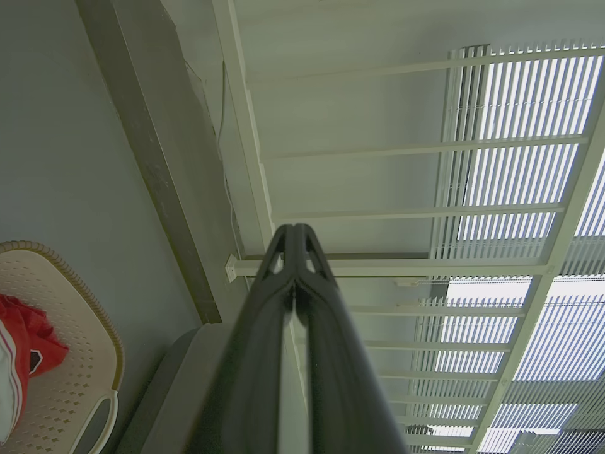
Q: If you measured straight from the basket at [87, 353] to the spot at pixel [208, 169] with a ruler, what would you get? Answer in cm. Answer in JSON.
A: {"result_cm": 59}
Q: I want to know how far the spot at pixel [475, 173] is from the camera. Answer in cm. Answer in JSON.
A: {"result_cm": 83}
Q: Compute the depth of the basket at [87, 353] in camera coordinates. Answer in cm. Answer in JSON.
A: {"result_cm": 44}
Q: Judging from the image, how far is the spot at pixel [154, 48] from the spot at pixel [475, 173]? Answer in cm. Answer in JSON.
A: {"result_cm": 85}
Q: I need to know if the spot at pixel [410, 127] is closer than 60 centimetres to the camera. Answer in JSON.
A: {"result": false}
